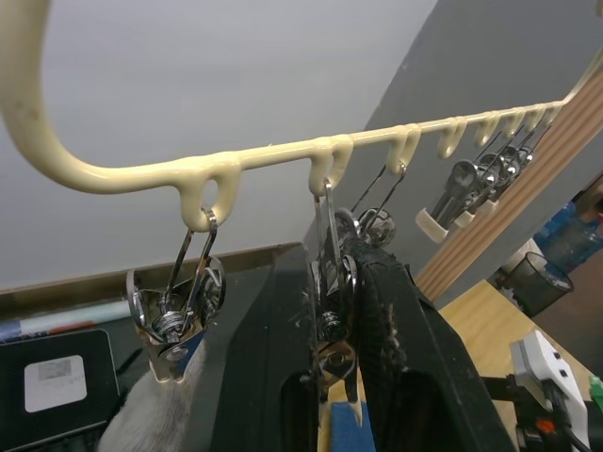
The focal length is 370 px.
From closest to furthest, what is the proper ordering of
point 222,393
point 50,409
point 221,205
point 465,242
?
point 222,393 < point 221,205 < point 465,242 < point 50,409

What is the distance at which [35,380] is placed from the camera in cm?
81.9

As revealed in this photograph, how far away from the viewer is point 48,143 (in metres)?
0.068

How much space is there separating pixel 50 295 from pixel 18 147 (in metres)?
1.069

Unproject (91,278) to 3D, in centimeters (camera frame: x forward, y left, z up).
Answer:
(97.9, 55.2, -14.5)

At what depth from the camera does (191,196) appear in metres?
0.089

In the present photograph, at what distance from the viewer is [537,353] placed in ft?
0.913

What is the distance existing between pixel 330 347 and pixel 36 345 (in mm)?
1040

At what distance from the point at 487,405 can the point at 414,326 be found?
0.053 ft

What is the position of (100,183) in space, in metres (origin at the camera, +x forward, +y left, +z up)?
(0.074, 0.040, 0.008)

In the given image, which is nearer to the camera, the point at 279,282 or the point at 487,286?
the point at 279,282

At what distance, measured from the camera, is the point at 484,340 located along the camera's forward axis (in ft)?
1.497

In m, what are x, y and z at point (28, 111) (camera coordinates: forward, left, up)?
(0.066, 0.049, 0.020)

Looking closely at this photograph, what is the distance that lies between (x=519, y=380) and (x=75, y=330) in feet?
3.326

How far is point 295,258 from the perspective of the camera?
0.268ft

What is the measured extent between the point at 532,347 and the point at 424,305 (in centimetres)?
27.4

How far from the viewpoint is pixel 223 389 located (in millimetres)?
60

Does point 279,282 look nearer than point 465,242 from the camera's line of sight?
Yes

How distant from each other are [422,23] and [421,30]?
33 millimetres

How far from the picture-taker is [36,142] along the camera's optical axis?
0.221ft

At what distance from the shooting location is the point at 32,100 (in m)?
0.067

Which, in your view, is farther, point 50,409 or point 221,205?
point 50,409

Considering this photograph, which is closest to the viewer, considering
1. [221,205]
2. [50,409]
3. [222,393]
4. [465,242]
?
[222,393]
